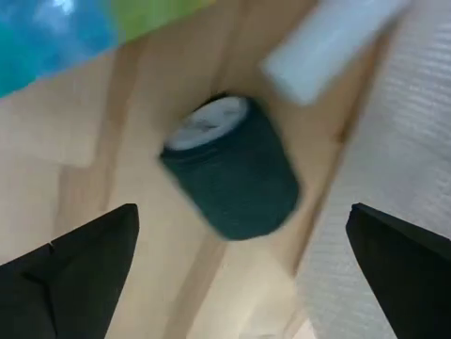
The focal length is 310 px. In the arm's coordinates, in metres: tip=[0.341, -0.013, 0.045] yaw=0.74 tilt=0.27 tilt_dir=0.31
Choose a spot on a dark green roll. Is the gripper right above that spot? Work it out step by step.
Dark green roll: pixel (232, 179)
Where the gripper would land: (236, 194)
Gap right in the picture ≈ -0.002 m
Gap up in the picture ≈ 0.007 m
Picture right, in the arm's axes = (cos(yaw), sin(yaw)) = (cos(0.74), sin(0.74)) = (0.738, 0.674)
Picture up, in the arm's axes = (-sin(yaw), cos(yaw)) = (-0.674, 0.738)
Move = gap right · picture right + gap up · picture up = -0.002 · (0.738, 0.674) + 0.007 · (-0.674, 0.738) = (-0.006, 0.004) m
New position = tip + move = (0.341, -0.013) + (-0.006, 0.004) = (0.335, -0.009) m
Distance to move = √((-0.006)² + 0.004²) = 0.007 m
Lined up (within 0.02 m)? 0.007 < 0.02, so yes
